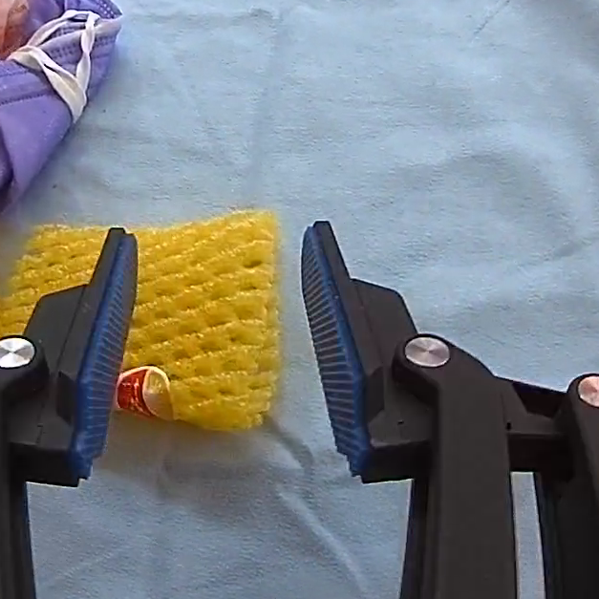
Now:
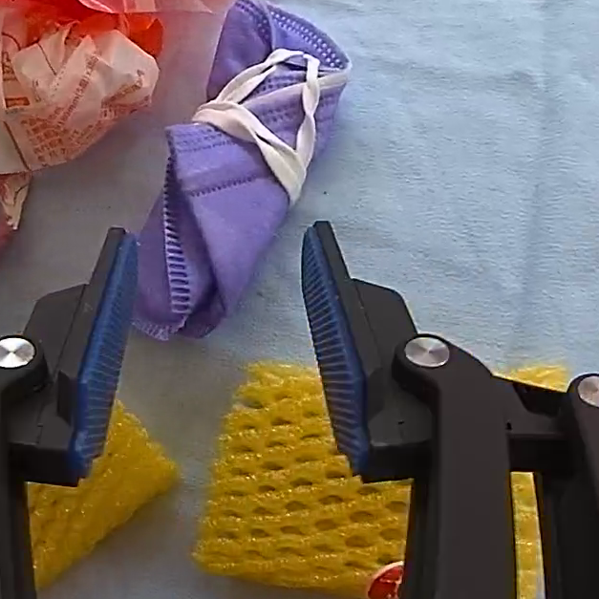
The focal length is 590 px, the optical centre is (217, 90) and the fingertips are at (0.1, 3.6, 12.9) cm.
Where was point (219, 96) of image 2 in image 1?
[25, 44]
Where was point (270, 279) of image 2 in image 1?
[62, 175]
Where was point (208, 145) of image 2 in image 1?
[9, 73]
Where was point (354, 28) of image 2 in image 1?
out of view
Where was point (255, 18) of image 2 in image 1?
out of view
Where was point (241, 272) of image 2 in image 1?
[29, 159]
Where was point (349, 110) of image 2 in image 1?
[125, 52]
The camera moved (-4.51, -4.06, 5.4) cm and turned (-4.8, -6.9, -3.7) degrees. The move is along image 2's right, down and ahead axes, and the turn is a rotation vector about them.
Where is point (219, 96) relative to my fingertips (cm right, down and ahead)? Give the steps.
In image 1: (25, 44)
Lens distortion: too large to triangulate
Depth ≈ 16.3 cm
Right of the camera = (x - centre x) × depth / focal length = (219 - 217) × 16.3 / 590 = 0.1 cm
Down from the camera = (y - centre y) × depth / focal length = (96 - 90) × 16.3 / 590 = 0.2 cm
From the fingertips = (right, down, depth) - fingertips = (0.1, 0.2, 16.3) - (0.1, 3.6, 12.9) = (0.0, -3.4, 3.4) cm
Is that point where the fingertips would close? no
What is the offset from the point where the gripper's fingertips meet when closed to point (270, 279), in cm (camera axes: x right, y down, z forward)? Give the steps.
In image 1: (62, 175)
Lens distortion: small
Corrected for the turn = (62, 175) rotated by (4.8, 6.9, 3.7) degrees = (133, 116)
Parallax in y = 116 - 279 = -163 px
Pixels from centre = 116 - 90 = 26 px
Depth = (focal length × move down - pixels from centre × move ahead) / parallax = (590 × (-4.06) - 26 × 5.4) / (-163) = (-2395.4 - 140.4) / (-163) = -2535.8 / (-163) = 15.6 cm
Right of the camera ≈ 1.5 cm
Down from the camera ≈ 5.2 cm
From the fingertips = (right, down, depth) - fingertips = (1.5, 5.2, 15.6) - (0.1, 3.6, 12.9) = (1.4, 1.6, 2.7) cm
Is that point where the fingertips would close? no
